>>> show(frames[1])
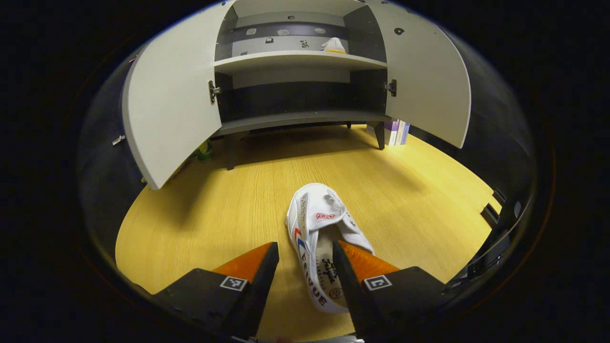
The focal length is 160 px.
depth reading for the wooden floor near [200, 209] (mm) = 265
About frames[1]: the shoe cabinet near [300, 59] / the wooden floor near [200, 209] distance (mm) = 492
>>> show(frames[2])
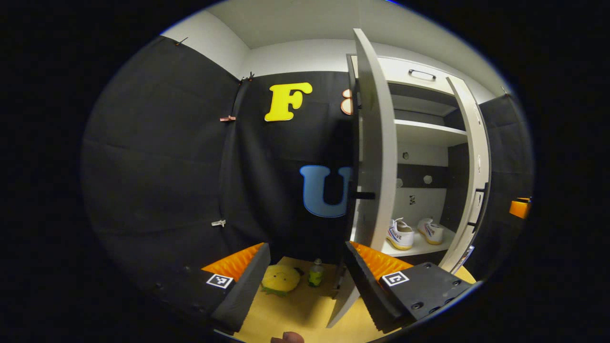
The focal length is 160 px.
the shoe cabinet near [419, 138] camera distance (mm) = 474
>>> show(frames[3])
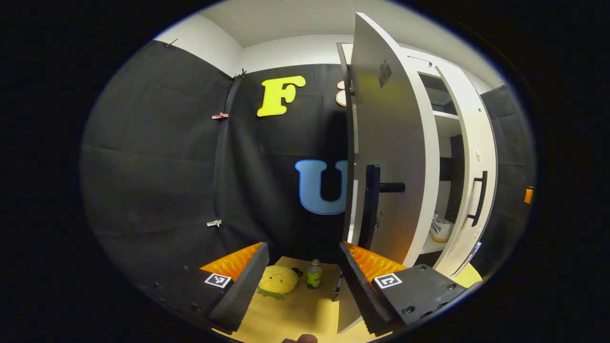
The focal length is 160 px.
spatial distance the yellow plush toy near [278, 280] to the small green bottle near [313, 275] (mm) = 143
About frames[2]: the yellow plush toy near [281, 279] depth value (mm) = 488
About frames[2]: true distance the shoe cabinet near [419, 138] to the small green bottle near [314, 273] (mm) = 762
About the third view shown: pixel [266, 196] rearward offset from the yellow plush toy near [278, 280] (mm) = 360
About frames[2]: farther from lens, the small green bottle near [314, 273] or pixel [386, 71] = small green bottle near [314, 273]
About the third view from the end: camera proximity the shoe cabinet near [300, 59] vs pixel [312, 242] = pixel [312, 242]
